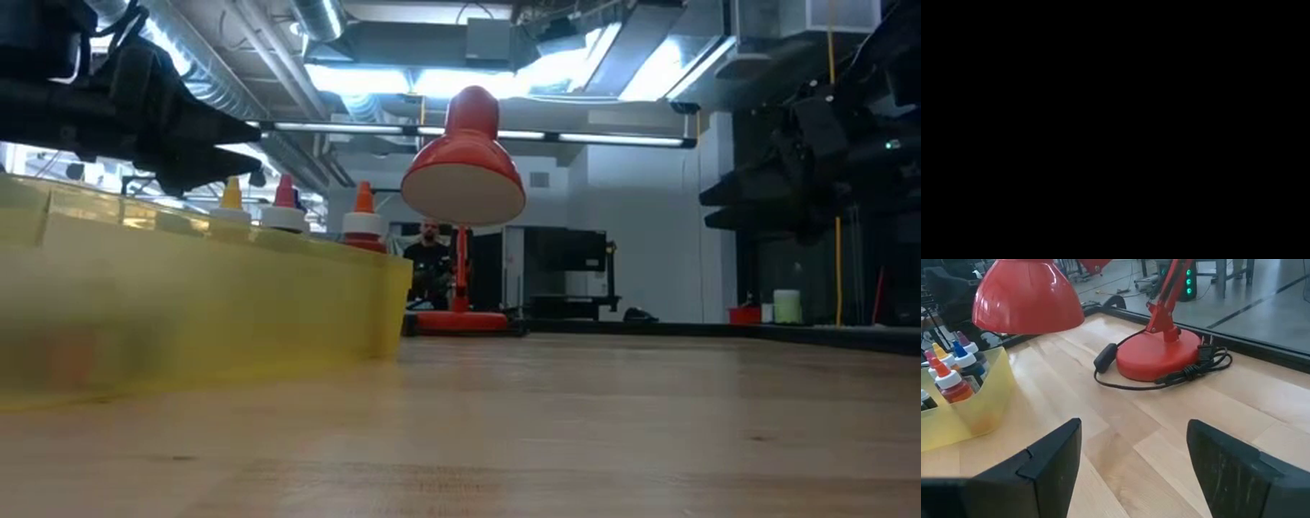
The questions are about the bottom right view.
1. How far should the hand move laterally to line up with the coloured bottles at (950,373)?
0.228 metres to the left.
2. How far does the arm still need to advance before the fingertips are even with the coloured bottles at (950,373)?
0.211 metres.
